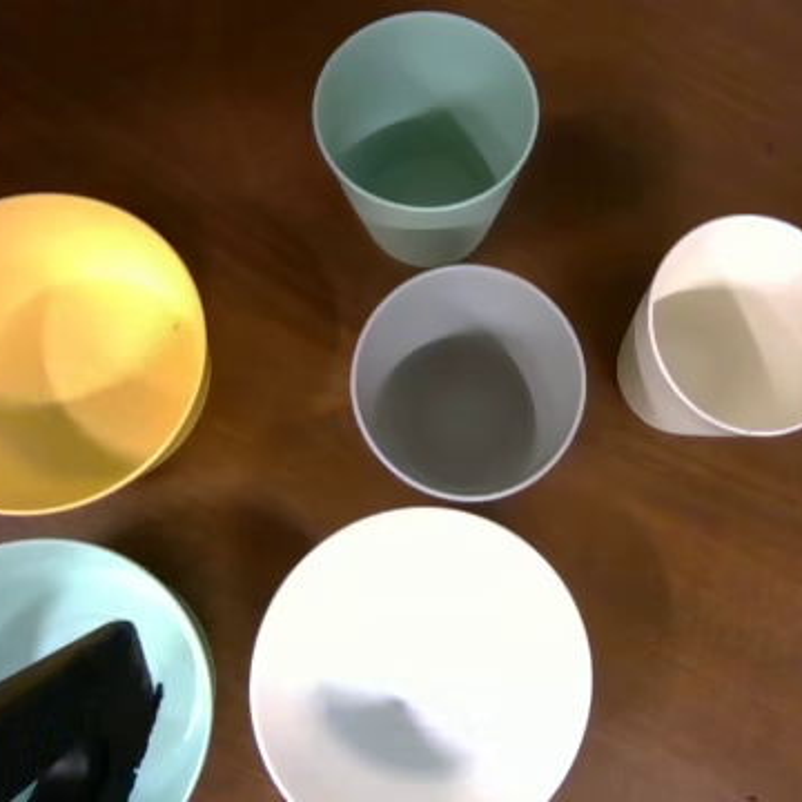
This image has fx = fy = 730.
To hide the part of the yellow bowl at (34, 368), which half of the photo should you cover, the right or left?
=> Left.
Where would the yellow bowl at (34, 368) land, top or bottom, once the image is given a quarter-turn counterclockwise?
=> Bottom.
